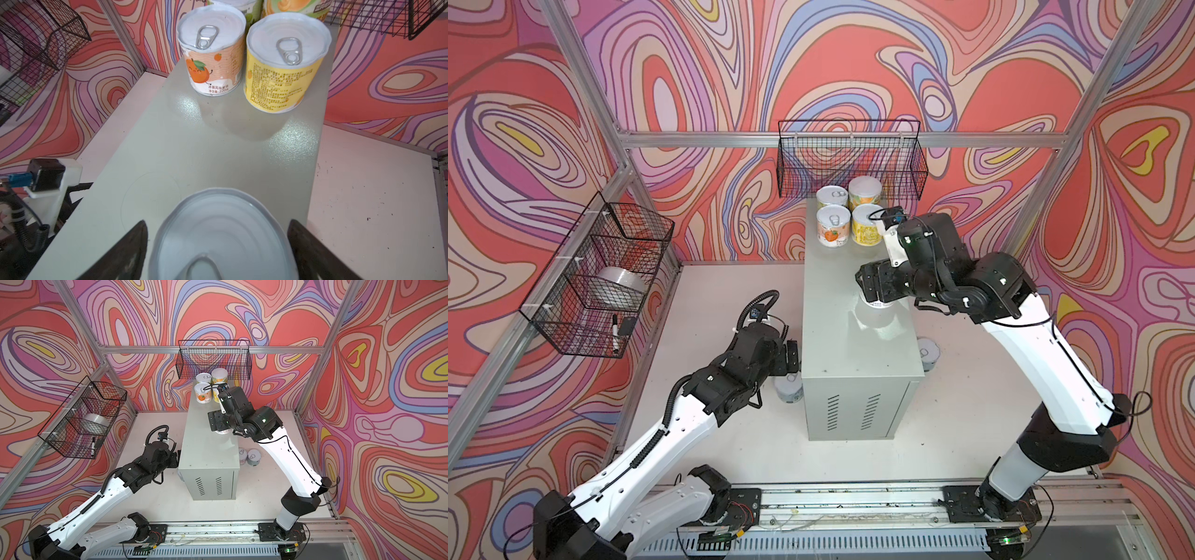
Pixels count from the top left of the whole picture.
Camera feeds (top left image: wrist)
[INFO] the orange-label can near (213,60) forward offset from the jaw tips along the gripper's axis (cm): 11.8
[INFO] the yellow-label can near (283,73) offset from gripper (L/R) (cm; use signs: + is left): -6.3
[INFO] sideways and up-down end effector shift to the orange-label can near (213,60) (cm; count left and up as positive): [-0.1, 8.3]
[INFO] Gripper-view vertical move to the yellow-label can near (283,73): up
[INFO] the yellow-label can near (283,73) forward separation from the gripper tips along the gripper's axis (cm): 8.7
